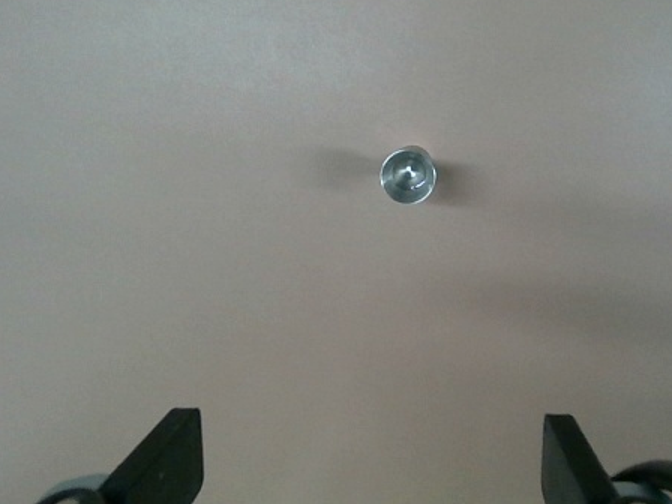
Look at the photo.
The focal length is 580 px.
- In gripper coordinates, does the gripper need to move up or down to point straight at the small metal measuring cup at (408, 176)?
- up
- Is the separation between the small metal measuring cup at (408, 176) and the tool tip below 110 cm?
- yes
